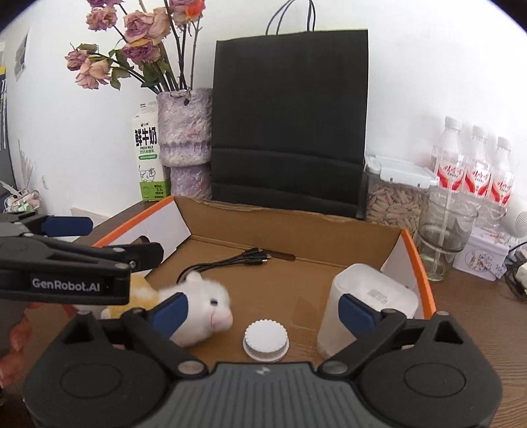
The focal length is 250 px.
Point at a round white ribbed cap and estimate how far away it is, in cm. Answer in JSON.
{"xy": [266, 339], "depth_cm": 20.0}
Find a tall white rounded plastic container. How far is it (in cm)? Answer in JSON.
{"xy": [330, 324], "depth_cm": 17.9}
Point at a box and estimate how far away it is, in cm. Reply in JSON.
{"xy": [296, 227], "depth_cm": 31.1}
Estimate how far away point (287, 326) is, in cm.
23.5
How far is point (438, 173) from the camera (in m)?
0.320
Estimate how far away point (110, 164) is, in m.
0.689
